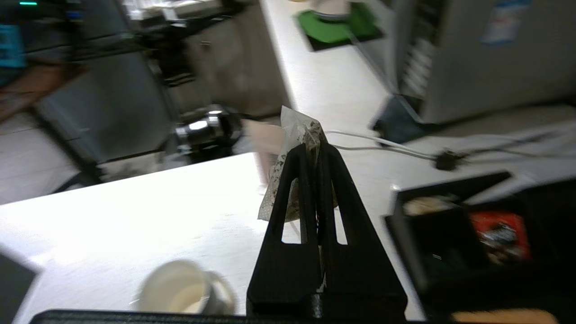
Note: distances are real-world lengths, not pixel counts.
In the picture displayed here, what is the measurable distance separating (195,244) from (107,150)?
1616 mm

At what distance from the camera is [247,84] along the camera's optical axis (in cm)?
164.8

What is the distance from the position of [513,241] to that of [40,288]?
0.719m

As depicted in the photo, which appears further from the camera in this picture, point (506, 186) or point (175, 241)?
point (175, 241)

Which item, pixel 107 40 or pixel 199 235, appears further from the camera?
pixel 107 40

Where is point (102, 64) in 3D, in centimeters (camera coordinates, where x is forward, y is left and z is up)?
(139.7, 90.6, 50.5)

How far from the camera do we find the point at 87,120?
158.9cm

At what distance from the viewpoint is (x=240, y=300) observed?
1.350ft

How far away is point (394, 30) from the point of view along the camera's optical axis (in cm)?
50.0

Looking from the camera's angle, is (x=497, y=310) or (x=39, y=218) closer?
(x=497, y=310)

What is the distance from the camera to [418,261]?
33.7 cm

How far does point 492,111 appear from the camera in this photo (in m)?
0.567

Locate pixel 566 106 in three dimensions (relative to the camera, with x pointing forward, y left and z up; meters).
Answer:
(0.548, -0.550, 0.118)

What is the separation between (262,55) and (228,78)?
231 millimetres

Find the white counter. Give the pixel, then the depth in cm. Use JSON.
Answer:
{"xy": [135, 207], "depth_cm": 55.7}

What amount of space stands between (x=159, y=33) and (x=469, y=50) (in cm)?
107.2

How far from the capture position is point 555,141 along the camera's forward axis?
51.1 cm

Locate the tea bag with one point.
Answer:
[294, 134]

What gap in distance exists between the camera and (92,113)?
1.563 metres
